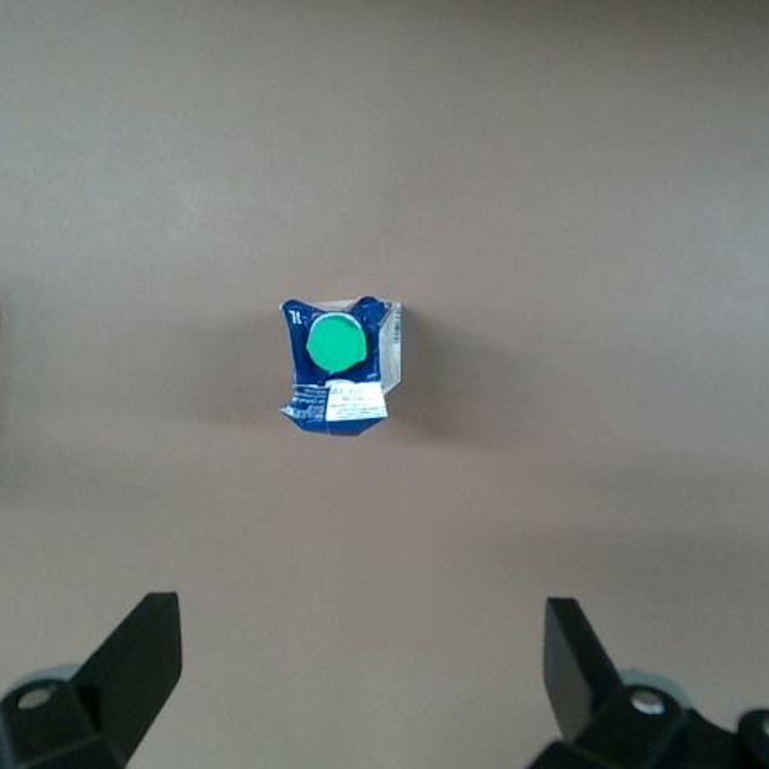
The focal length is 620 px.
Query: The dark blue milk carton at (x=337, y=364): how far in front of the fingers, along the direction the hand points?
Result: ~19.5 cm
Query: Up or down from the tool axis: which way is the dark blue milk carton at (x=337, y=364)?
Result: Up
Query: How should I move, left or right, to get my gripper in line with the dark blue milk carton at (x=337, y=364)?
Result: Left
